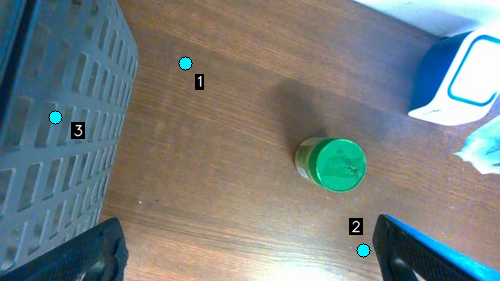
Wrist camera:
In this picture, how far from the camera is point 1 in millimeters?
362 millimetres.
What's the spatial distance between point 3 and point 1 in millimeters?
229 millimetres.
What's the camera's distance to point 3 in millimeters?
156 millimetres.
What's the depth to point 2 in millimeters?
410 millimetres.
